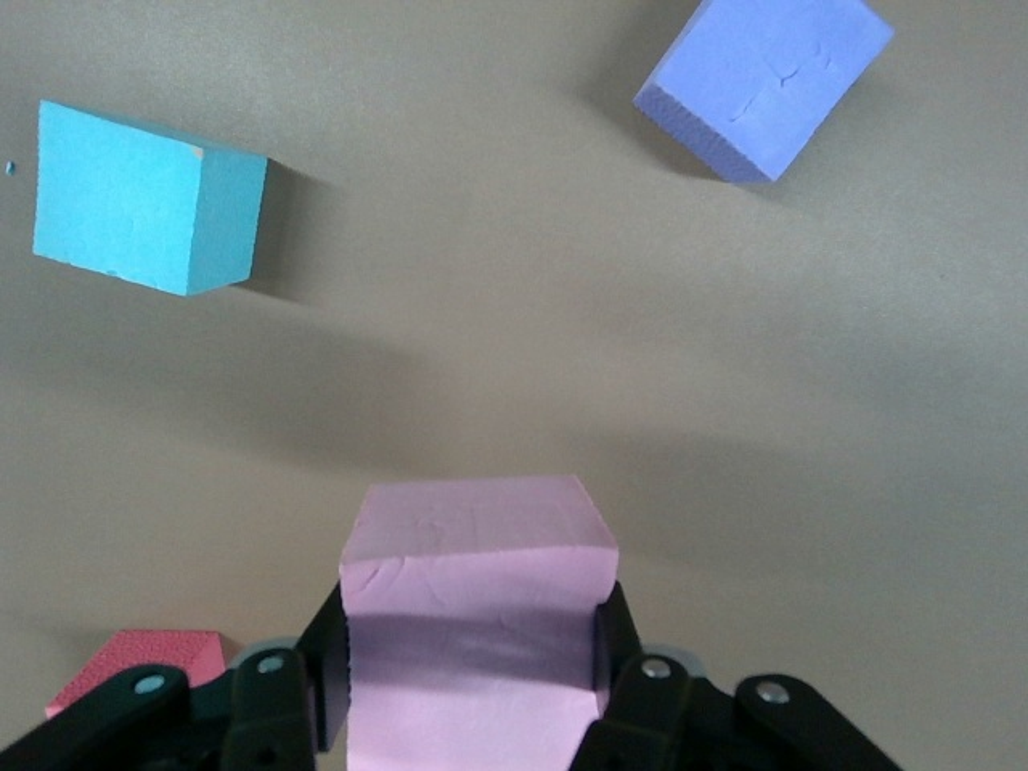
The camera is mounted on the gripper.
What's the distance from my viewpoint to the pink block located at (477,619)? [mm]
Answer: about 137 mm
Could you tell me whether the cyan cube would fit into a gap 30 mm wide? Reply YES or NO.
Answer: NO
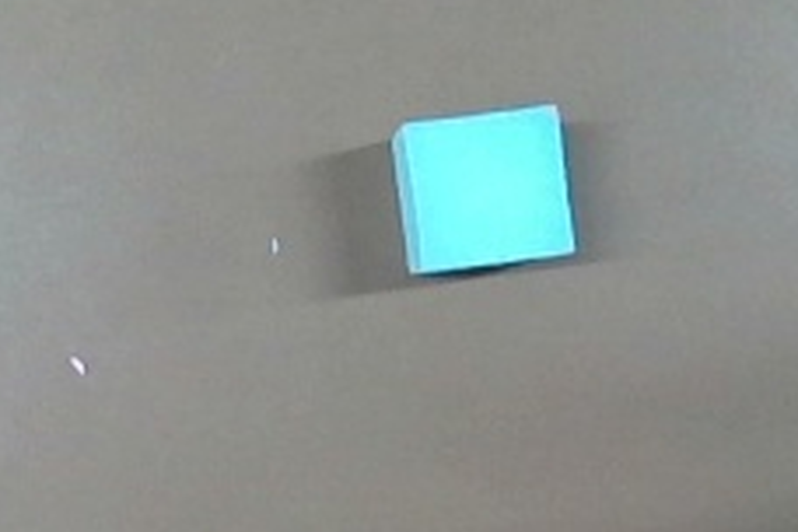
What's the distance from my viewpoint to the cyan cube? [mm]
Answer: about 534 mm
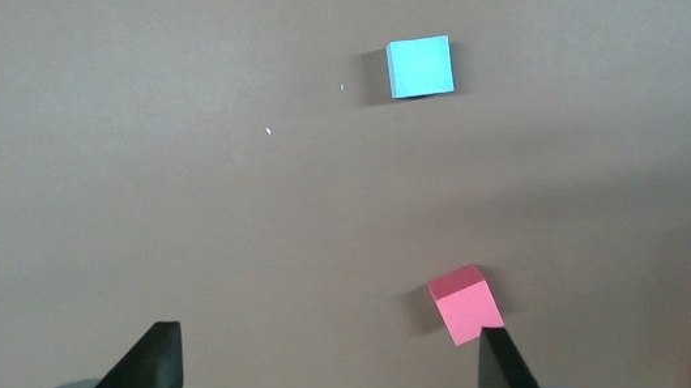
What's the distance from my viewpoint to the red cube located at (466,302)? [mm]
Answer: about 567 mm
